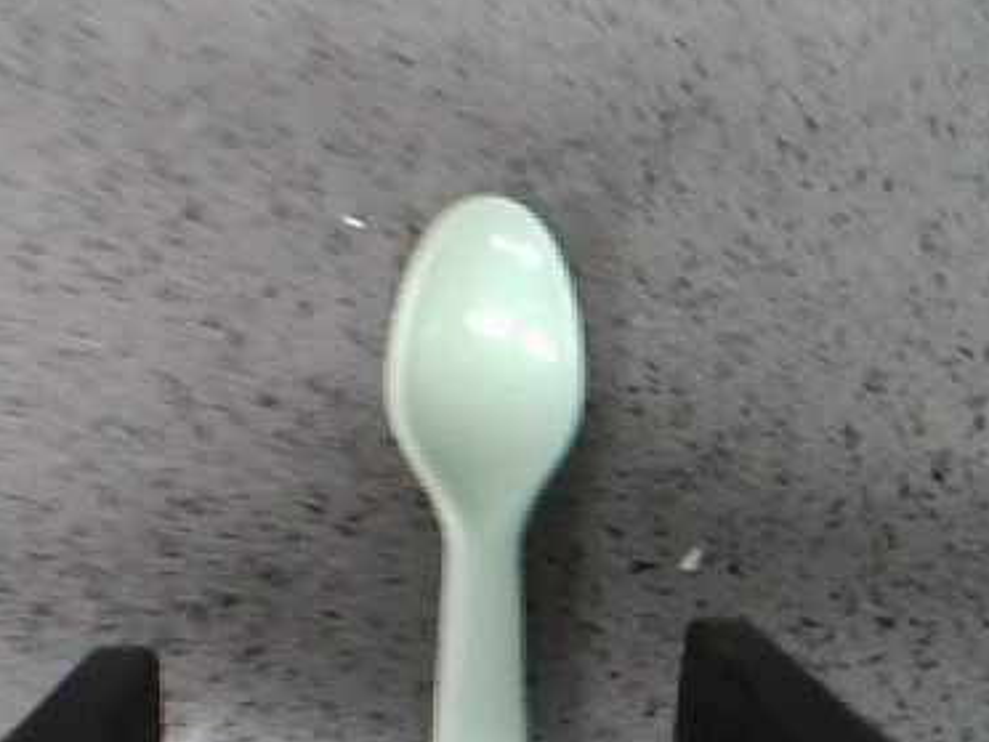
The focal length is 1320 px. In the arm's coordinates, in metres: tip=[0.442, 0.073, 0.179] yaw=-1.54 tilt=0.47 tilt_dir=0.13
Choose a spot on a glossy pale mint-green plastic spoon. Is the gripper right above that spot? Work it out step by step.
Glossy pale mint-green plastic spoon: pixel (485, 339)
Going straight down, the gripper lands at: (427, 619)
Offset right in the picture ≈ 0.010 m
Offset up in the picture ≈ 0.050 m
Picture right, in the arm's axes = (cos(yaw), sin(yaw)) = (cos(-1.54), sin(-1.54)) = (0.031, -1.000)
Picture up, in the arm's axes = (-sin(yaw), cos(yaw)) = (1.000, 0.031)
Move = offset right × picture right + offset up × picture up = 0.010 × (0.031, -1.000) + 0.050 × (1.000, 0.031) = (0.050, -0.008) m
Target = tip + move = (0.442, 0.073) + (0.050, -0.008) = (0.492, 0.065) m
Length of the move = √(0.050² + (-0.008)²) = 0.051 m
Lined up (within 0.02 m)? 0.051 ≥ 0.02, so no
